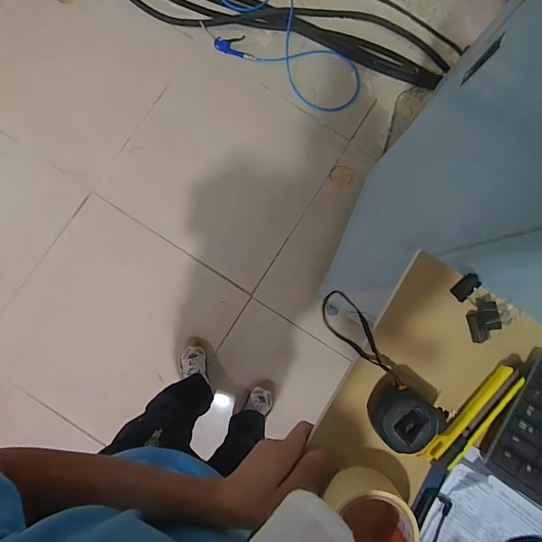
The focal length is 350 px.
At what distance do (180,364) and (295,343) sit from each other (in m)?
0.472

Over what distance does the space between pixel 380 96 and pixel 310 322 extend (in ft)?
3.432

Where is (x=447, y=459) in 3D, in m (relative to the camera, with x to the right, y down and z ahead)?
(0.193, 0.205, 0.382)

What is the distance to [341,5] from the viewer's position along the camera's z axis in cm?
155.5

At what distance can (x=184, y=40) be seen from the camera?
1.540m

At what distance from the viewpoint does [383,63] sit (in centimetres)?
154.7

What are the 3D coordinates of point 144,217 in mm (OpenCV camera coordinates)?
(-531, -224, 1473)

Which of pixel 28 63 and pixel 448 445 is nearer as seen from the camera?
pixel 448 445

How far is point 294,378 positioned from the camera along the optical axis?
1429 millimetres

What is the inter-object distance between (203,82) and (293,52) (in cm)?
41.9

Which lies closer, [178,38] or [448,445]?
[448,445]

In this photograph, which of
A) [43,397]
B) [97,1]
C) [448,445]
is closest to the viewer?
[448,445]

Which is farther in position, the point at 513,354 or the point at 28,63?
the point at 28,63

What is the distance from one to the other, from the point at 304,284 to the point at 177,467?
0.965 meters

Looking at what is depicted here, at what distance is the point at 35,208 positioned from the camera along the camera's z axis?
1.410 m

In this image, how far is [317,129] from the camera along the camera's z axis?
1.537 m

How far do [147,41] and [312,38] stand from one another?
72.9 centimetres

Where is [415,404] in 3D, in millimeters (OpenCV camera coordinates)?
(148, 137, 359)

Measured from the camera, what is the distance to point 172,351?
4.697ft

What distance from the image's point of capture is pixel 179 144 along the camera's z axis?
59.82 inches

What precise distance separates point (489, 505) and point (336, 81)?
5.222 feet

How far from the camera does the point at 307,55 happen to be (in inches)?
60.24

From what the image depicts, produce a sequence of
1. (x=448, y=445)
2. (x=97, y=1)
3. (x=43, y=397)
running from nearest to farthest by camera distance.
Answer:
(x=448, y=445), (x=43, y=397), (x=97, y=1)
